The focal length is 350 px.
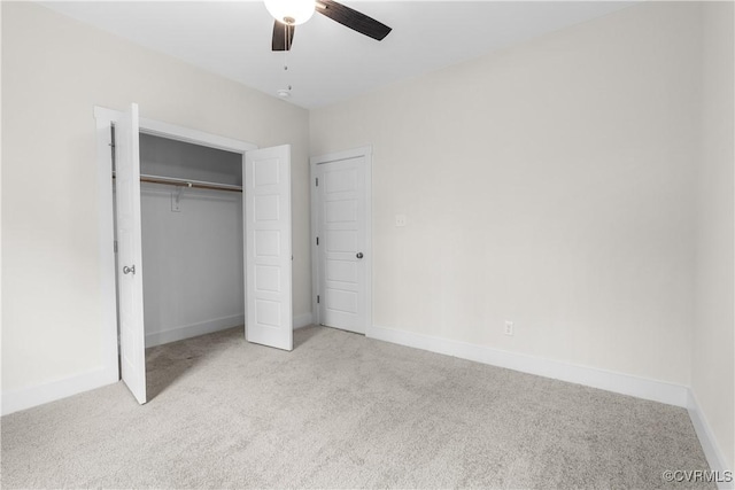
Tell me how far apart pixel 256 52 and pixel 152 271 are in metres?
2.45

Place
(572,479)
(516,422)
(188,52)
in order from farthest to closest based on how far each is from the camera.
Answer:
(188,52) → (516,422) → (572,479)

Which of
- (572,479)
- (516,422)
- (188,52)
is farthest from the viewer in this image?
(188,52)

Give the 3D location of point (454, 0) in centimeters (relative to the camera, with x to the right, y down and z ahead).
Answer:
(59, -167, 241)

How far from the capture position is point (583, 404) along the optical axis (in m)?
2.41

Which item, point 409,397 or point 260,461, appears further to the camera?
point 409,397

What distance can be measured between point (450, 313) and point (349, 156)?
207 centimetres

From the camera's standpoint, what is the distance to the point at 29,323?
7.88 feet

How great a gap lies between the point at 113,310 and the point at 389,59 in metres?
3.14

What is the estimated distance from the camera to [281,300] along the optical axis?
3.50 metres

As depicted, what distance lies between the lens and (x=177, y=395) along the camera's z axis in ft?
8.36

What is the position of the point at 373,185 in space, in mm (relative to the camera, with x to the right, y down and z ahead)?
(70, -658, 3898)

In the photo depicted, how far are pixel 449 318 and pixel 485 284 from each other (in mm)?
500

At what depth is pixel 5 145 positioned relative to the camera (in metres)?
2.28

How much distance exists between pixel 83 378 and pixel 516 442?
3016 mm

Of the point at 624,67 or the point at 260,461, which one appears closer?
the point at 260,461

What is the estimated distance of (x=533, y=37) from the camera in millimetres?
2869

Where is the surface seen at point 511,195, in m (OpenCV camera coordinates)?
(1.23, -0.42, 3.02)

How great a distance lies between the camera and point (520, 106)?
2951mm

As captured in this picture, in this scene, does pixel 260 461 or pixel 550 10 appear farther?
pixel 550 10

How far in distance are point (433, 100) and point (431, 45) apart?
0.56 m

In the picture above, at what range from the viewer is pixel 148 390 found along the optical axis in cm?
263

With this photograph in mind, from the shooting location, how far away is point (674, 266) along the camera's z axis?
7.77ft
